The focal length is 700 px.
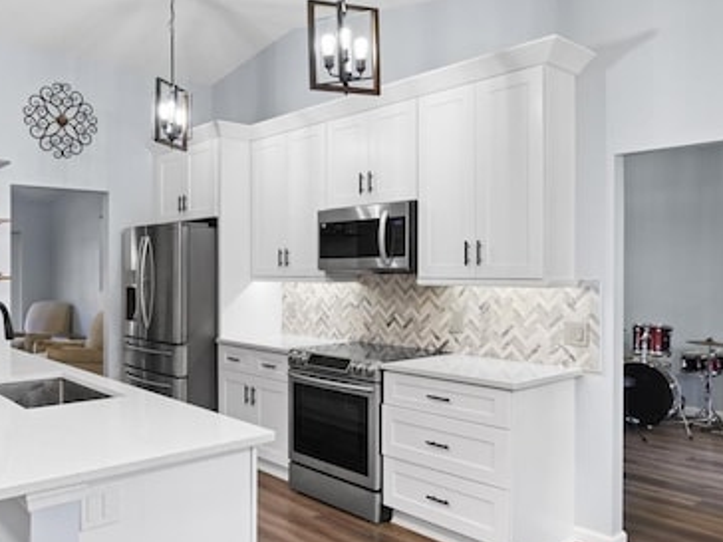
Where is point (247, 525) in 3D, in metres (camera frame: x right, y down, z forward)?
(-0.35, 0.78, 2.08)

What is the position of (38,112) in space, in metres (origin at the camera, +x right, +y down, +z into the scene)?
(-2.39, -1.18, 4.91)

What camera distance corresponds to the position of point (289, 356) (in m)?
4.31

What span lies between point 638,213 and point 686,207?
0.42 metres

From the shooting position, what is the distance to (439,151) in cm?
386

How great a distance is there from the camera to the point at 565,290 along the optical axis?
3.79 m

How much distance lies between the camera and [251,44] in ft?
17.8

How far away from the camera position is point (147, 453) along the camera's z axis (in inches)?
70.8

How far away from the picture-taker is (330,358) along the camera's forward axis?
13.2 ft

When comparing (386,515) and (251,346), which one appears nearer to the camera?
(386,515)

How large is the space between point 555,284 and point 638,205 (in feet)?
13.4

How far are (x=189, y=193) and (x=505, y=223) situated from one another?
2579 millimetres

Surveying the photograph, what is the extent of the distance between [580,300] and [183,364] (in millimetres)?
2599

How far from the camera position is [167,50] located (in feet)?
17.5

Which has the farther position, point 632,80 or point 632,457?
point 632,457

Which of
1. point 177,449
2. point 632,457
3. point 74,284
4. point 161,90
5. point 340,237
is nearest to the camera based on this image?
point 177,449

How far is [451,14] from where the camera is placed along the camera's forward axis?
171 inches

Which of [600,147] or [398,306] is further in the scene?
[398,306]

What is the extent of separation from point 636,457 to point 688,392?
5.59 feet

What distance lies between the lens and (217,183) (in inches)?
194

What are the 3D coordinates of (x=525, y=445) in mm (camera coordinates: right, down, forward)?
(748, 819, 3378)

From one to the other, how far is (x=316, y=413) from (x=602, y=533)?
63.0 inches

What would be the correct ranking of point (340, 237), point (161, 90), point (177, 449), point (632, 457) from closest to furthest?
1. point (177, 449)
2. point (161, 90)
3. point (340, 237)
4. point (632, 457)
